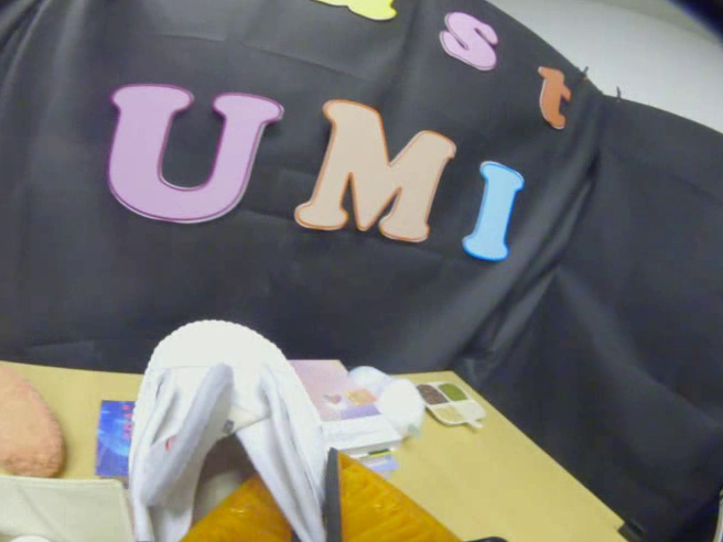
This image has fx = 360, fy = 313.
the surface at (35,282) depth estimate - 505 millimeters
farther one between the surface at (208,299) and the surface at (513,469) - the surface at (208,299)
the surface at (174,123) ↔ the surface at (35,282) distance - 454 millimeters
range the surface at (208,299) to the surface at (388,358) - 510 millimeters
measured distance the surface at (337,442) to the surface at (513,469) - 406 millimeters
the surface at (337,442) range from camera - 421 millimeters
the surface at (388,358) or the surface at (315,174) in front - the surface at (315,174)
the surface at (174,123) camera range - 562 millimeters
